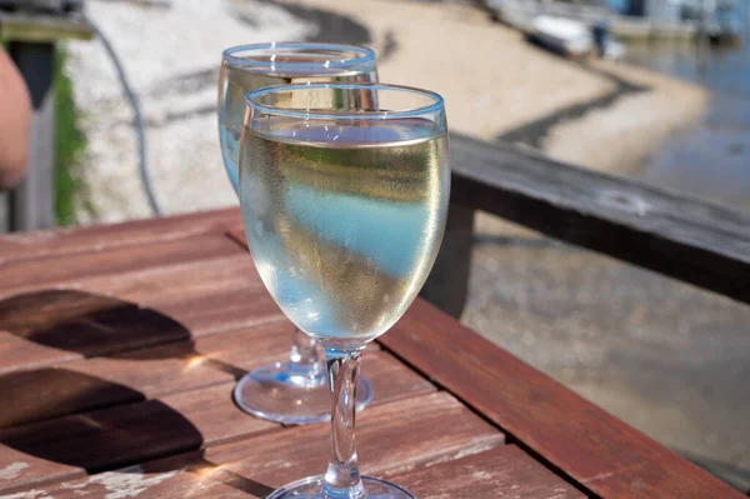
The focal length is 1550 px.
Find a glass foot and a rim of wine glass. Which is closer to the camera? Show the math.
Glass foot: pixel (290, 395), depth: about 70.3 cm
Rim of wine glass: pixel (343, 115), depth: about 60.0 cm
Comparison: 60.0 < 70.3
Answer: rim of wine glass
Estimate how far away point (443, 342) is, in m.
0.745
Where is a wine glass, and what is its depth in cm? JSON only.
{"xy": [236, 80], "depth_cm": 69.5}
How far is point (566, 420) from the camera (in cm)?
69.0
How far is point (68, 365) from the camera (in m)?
0.711
